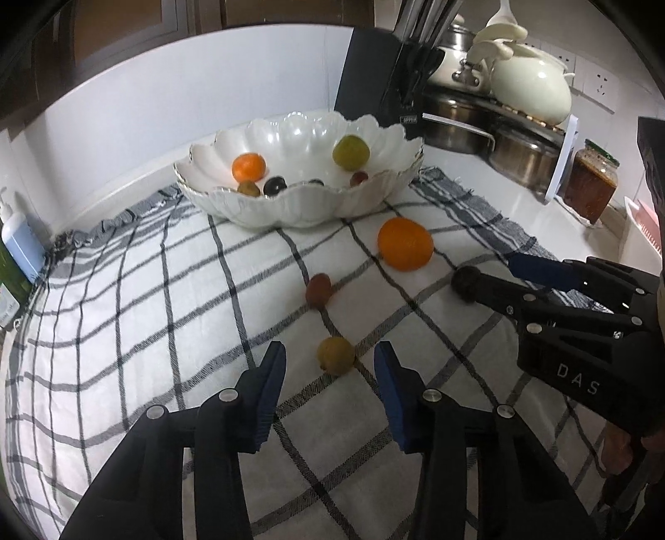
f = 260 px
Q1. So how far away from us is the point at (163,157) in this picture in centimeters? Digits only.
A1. 31.4

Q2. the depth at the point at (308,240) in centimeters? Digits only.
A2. 23.3

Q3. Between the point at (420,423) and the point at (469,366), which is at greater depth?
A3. point at (469,366)

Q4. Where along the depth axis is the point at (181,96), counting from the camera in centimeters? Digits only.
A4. 26.7

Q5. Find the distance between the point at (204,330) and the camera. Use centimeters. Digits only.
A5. 17.1

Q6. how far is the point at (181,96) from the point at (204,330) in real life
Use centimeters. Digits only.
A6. 36.4

